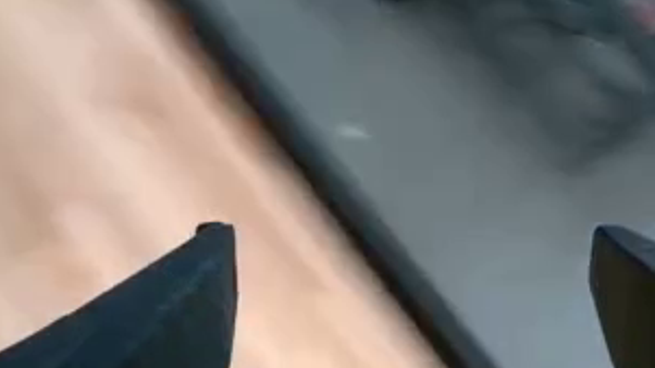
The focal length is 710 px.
What's the distance to the spot at (575, 83) from the camera position, in m? Roughly is fine.

about 3.1m

For this image, determine the depth of the spot at (455, 218). Give it in m. Roughly is fine.

about 2.1m

depth from camera for the spot at (449, 273)
Give it in m. Roughly is fine.

about 2.0m

In this picture, how far from the camera is the spot at (495, 33), in m? Roughly is fine.

about 3.1m

Please estimate how far the spot at (449, 273) lies from the spot at (495, 33). Give it in m. Roughly is fine.

about 1.5m

Of the spot at (636, 11) and the spot at (16, 323), which one is farther from the camera?

the spot at (636, 11)

Distance from the spot at (16, 323) to the spot at (455, 218), in m? Roughly is fine.

about 1.9m

From this vantage point, how far off is the spot at (368, 310), in m? Roughly is fine.

about 0.4m

